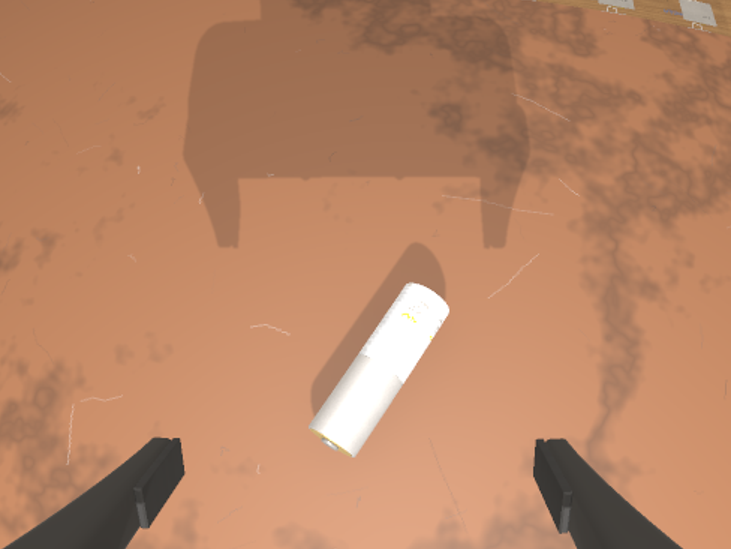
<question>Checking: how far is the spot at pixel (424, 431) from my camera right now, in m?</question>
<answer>0.237 meters</answer>
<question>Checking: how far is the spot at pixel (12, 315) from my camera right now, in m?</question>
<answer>0.270 meters</answer>
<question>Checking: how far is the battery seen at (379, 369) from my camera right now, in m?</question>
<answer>0.228 meters</answer>
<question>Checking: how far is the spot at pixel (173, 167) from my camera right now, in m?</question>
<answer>0.302 meters</answer>
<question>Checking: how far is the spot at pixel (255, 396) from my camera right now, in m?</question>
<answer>0.247 meters</answer>
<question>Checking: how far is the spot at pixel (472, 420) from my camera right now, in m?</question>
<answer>0.238 meters</answer>
